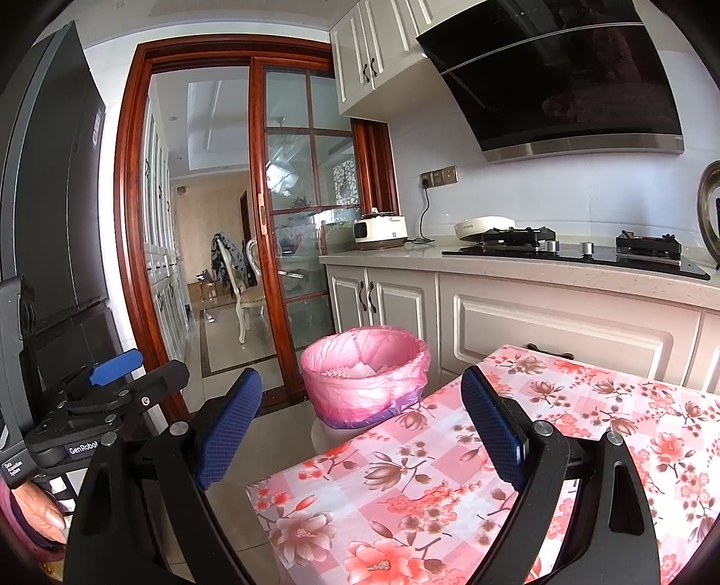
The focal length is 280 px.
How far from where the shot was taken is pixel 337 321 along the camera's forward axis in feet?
4.837

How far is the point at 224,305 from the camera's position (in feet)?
14.235

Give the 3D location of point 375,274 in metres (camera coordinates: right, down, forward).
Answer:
(0.051, -0.088, 1.079)

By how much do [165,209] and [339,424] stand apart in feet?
10.644

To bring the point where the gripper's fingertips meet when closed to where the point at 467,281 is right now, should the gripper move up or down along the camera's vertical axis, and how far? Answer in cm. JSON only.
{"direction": "up", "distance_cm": 8.2}

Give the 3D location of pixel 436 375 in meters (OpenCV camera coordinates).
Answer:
(0.253, 0.268, 0.912)

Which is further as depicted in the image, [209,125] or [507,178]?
[209,125]

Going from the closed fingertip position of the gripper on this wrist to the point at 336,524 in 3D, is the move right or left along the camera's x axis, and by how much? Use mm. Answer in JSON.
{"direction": "left", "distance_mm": 30}

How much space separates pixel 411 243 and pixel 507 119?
0.845m

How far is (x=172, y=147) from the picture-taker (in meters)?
2.692

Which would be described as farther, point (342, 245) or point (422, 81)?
point (342, 245)

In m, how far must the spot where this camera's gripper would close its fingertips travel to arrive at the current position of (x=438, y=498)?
0.248

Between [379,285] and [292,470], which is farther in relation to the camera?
[379,285]

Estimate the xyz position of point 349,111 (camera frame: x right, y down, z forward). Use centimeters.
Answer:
(-7.8, -106.8, 134.1)

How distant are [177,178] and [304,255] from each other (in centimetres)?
427.8

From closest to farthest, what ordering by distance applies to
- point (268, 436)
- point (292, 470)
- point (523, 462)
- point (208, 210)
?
point (523, 462), point (292, 470), point (268, 436), point (208, 210)

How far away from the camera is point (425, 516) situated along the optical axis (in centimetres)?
22.9

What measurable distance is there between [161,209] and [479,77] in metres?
2.911

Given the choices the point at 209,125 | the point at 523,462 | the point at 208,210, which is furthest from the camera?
the point at 208,210

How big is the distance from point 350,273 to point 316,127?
1001mm

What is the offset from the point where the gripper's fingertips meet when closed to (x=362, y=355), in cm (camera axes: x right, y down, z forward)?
(-0.1, 10.0, 51.9)

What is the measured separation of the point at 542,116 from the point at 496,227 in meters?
0.488

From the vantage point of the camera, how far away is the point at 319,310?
1.679 m

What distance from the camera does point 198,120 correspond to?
2615 millimetres

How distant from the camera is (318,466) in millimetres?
330

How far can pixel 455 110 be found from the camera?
1.140 m

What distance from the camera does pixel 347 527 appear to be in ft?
0.748
